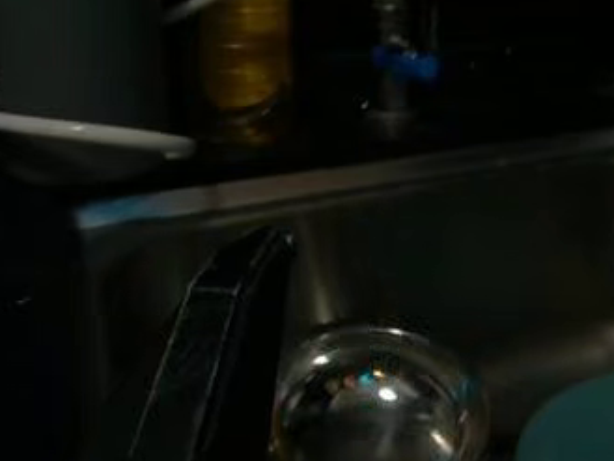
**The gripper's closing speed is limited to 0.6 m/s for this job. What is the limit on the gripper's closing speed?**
The gripper's closing speed is limited to 0.6 m/s.

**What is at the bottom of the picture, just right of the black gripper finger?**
It is a shiny, rounded object that reflects light like metal or glass.

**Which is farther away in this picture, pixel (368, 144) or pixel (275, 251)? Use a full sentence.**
Between pixel (275, 251) and pixel (368, 144), the one that lies farther from the camera is pixel (368, 144).

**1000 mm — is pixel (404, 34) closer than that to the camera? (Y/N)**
Y

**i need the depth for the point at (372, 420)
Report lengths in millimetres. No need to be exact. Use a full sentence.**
Seen from the camera, the point at (372, 420) lies at a depth of 552 mm.

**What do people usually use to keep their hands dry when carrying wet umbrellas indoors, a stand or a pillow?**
A stand

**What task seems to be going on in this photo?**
The gripper seems to be reaching toward the items in what looks like a sink or metal basin.

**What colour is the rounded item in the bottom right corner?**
Dark teal

